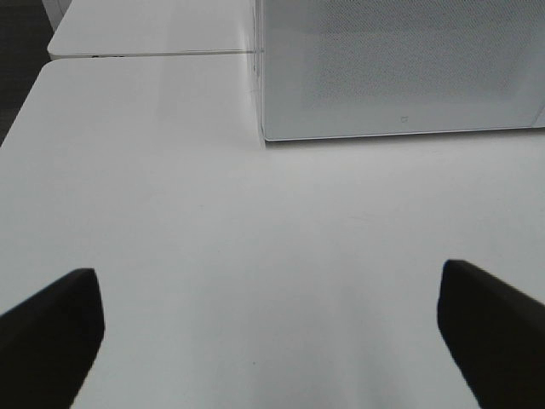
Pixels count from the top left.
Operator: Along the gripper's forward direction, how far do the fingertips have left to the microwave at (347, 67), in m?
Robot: I'd say 0.362 metres.
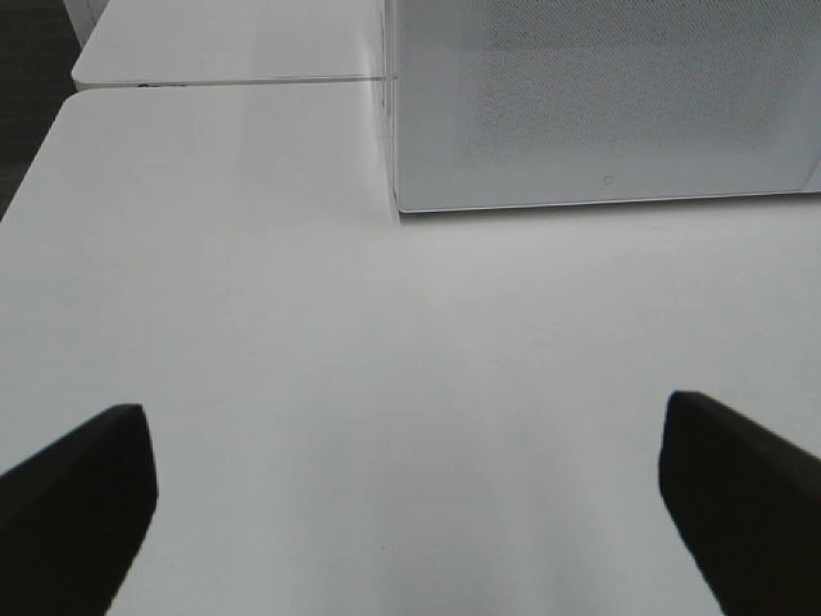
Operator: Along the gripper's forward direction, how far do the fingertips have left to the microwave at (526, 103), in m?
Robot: I'd say 0.363 metres.
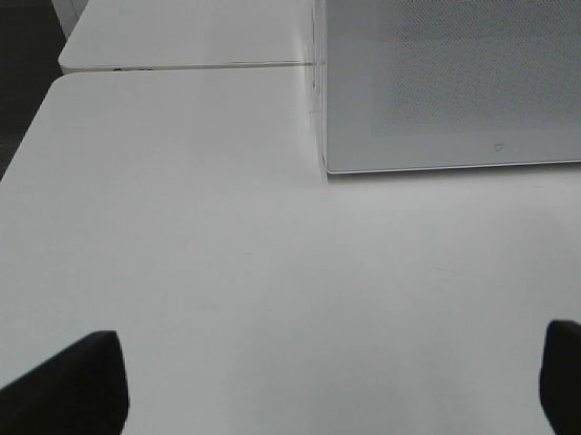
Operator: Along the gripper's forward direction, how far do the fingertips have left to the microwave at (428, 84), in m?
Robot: I'd say 0.363 metres.
